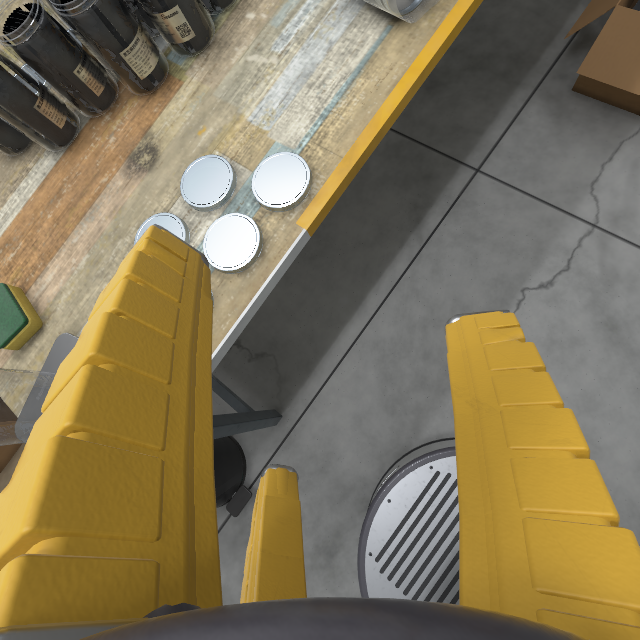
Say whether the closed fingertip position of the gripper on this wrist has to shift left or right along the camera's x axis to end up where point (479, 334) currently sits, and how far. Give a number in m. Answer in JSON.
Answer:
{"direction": "right", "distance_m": 0.051}

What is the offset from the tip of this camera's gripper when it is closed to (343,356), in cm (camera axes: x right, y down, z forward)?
(8.2, 10.5, 111.1)

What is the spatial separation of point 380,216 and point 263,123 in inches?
31.47

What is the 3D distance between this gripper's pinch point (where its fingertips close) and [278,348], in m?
1.182

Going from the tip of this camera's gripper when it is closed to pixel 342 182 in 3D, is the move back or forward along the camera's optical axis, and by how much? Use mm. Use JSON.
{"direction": "forward", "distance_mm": 394}

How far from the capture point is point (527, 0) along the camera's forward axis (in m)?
1.349

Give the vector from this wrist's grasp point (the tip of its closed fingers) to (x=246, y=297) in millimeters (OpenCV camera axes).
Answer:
(-101, -50, 390)

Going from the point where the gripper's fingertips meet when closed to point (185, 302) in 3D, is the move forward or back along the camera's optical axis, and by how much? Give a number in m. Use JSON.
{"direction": "back", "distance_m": 0.047}

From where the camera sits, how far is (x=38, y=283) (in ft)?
2.032

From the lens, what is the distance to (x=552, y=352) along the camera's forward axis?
1103 millimetres

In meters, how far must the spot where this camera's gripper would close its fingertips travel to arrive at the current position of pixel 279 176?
0.466

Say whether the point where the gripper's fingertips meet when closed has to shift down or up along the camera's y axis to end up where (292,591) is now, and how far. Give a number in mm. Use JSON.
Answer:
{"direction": "down", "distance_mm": 54}

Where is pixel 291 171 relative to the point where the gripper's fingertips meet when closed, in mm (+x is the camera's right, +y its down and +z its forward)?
(-38, -233, 400)

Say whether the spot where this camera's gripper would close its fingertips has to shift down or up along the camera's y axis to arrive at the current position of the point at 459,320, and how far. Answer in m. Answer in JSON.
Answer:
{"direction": "up", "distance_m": 0.018}

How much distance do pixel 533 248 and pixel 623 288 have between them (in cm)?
27.0

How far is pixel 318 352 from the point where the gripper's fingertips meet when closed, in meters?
1.138

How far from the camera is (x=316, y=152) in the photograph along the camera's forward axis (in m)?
0.545

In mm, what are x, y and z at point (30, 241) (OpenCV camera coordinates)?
(-503, -136, 642)

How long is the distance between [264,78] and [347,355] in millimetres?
844

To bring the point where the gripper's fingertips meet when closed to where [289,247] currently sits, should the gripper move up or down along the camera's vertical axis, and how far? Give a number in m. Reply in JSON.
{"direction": "up", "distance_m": 0.121}
